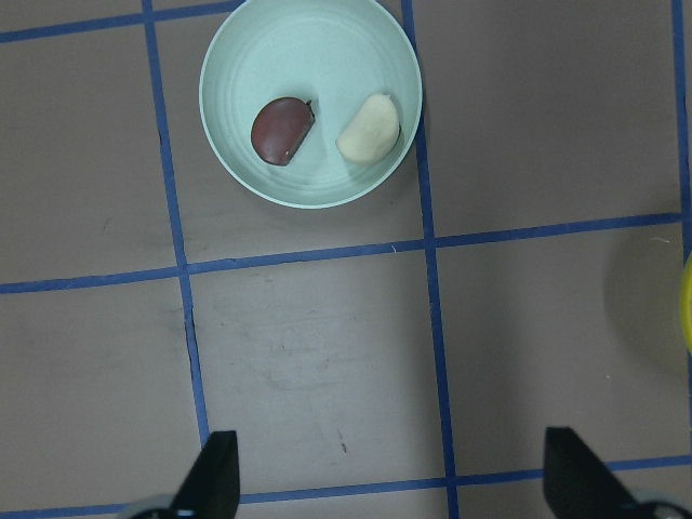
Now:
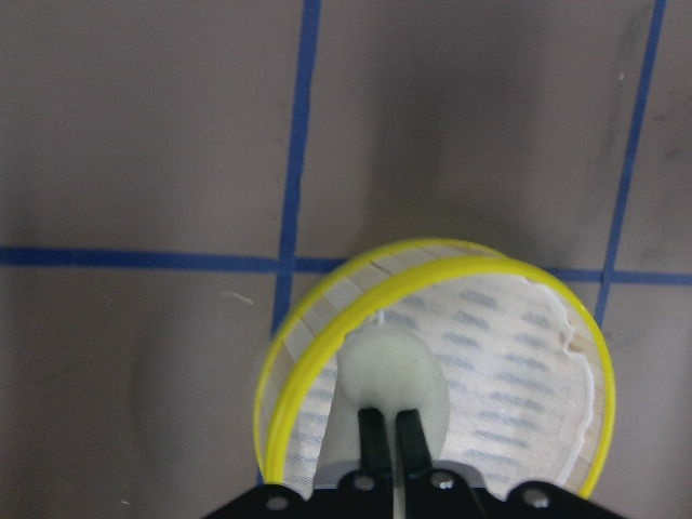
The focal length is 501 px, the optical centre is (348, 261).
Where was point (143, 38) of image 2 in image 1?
[526, 51]
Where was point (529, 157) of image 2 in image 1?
out of view
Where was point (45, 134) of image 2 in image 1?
[480, 117]
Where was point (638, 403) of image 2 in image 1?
out of view
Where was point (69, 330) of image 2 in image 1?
[500, 229]
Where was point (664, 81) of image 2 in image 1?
out of view
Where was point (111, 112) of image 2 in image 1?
[513, 98]
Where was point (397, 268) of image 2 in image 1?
out of view
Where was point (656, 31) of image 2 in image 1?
out of view
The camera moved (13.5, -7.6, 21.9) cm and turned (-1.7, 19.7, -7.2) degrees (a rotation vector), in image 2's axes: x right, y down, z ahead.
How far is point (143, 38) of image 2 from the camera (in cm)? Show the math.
Same point in image 1: (526, 51)
Lens distortion: small
With the camera's turn undone = (526, 51) rotated by (1.7, -19.7, 7.2) degrees = (372, 60)
Parallax in x = 372 - 143 = 229 px
Pixels from centre = 372 - 348 = 24 px
Depth = (focal length * move right - pixels from centre * move ahead) / parallax = (501 * 13.5 - 24 * 21.9) / 229 = (6763.5 - 525.6) / 229 = 6237.9 / 229 = 27.2 cm
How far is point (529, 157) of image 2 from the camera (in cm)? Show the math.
Same point in image 1: out of view, so can't triangulate
Depth by eye: about 35.2 cm
